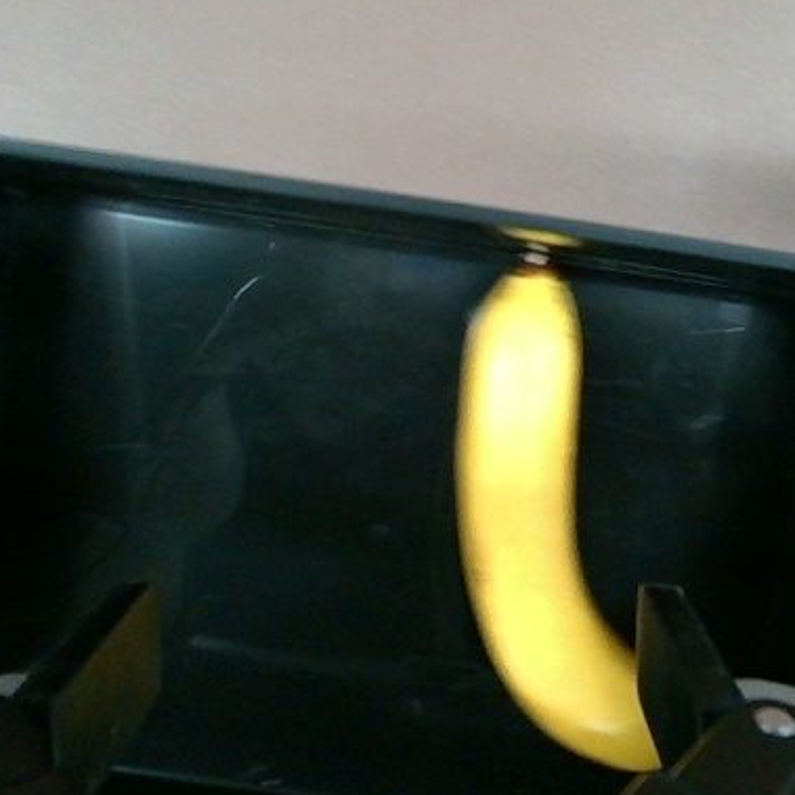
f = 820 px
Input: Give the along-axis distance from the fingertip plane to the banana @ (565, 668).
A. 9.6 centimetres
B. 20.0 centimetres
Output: A
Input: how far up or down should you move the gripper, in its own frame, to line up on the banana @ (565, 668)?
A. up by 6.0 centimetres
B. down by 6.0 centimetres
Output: B
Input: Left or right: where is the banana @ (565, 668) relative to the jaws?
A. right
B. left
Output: A
